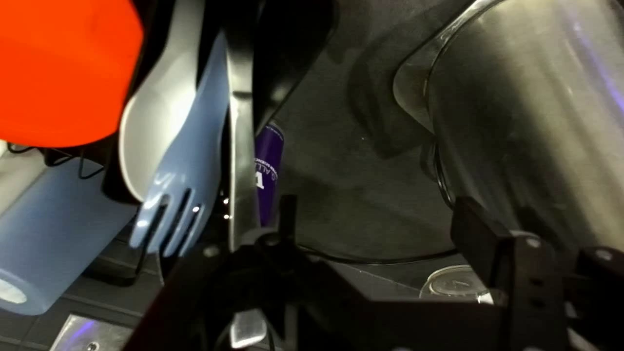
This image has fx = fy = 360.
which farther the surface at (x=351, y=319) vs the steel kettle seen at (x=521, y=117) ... The steel kettle seen at (x=521, y=117)
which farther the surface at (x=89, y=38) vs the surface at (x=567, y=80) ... The surface at (x=89, y=38)
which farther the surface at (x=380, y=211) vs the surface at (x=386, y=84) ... The surface at (x=380, y=211)
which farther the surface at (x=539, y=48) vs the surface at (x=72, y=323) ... The surface at (x=72, y=323)
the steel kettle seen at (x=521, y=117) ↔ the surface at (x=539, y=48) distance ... 5 centimeters
